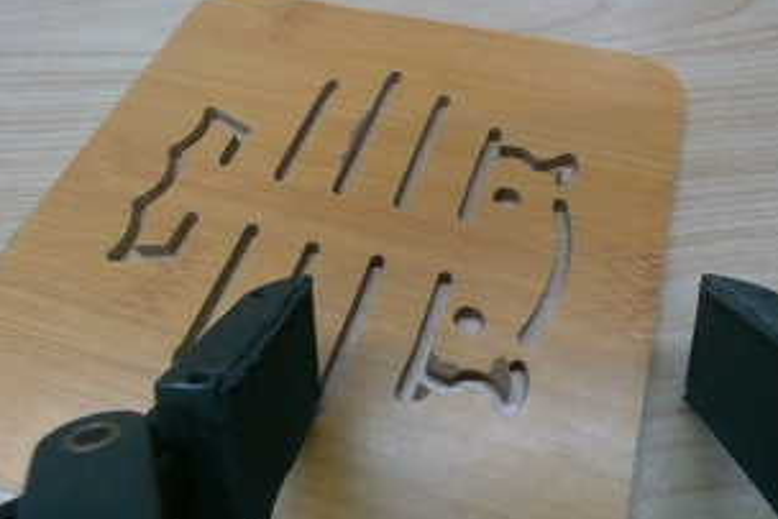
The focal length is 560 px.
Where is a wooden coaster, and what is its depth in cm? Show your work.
Position in the image: (426, 162)
Edge pixels: (10, 246), (647, 343)
Span in the image = √((647 - 10)² + (343 - 246)²) = 644 px
Actual span ≈ 14.3 cm
Distance from the camera = focal length × actual span / span in the image = 560 × 14.3 / 644 = 12.4 cm
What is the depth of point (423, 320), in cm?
11.5
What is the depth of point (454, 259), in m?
0.121
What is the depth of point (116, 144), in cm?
13.9
